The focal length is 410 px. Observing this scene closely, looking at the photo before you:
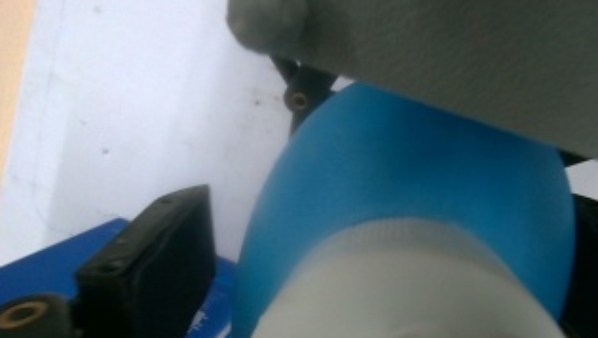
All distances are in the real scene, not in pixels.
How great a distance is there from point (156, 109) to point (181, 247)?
309 millimetres

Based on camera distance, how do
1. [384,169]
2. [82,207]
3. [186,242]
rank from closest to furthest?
[384,169] → [186,242] → [82,207]

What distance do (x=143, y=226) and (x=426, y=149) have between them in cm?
5.7

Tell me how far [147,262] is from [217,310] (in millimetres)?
249

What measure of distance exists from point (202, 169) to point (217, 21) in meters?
0.126

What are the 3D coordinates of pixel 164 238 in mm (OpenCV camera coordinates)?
(-26, 13, 81)

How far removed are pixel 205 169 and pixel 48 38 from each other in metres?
0.178

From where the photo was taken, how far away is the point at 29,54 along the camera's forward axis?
1.262ft

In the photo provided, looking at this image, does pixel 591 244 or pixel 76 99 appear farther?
pixel 76 99

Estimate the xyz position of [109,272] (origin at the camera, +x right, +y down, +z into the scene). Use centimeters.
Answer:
(-3.1, 1.7, 6.9)

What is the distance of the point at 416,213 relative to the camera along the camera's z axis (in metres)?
0.061

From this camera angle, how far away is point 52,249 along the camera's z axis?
1.031 feet

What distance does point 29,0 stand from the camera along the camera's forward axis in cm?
38.4

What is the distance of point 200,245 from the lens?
0.316ft

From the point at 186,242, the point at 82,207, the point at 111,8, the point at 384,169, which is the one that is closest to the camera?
the point at 384,169

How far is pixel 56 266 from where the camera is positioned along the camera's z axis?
296 millimetres

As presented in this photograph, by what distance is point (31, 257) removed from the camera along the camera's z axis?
297mm

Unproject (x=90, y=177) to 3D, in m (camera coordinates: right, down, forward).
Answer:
(-0.192, 0.008, 0.396)

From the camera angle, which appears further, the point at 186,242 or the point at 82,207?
the point at 82,207

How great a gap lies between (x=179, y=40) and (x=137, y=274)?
0.320m

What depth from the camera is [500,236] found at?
6.3 centimetres

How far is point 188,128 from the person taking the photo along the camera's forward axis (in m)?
0.369

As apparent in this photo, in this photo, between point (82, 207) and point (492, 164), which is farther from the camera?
point (82, 207)
